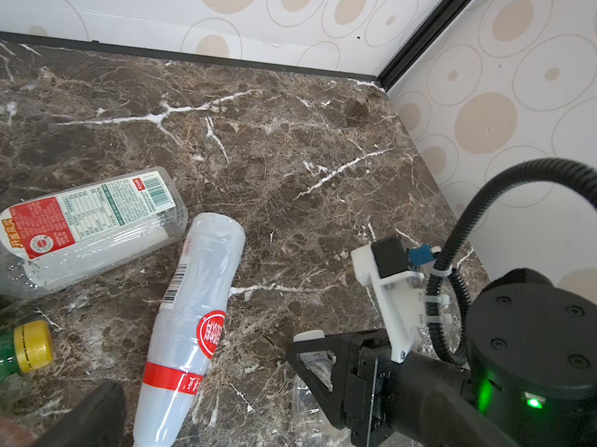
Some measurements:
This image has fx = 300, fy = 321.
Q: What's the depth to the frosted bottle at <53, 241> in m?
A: about 0.212 m
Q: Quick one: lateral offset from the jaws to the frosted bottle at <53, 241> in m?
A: 0.154 m to the left
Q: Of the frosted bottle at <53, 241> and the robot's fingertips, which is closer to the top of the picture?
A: the frosted bottle at <53, 241>
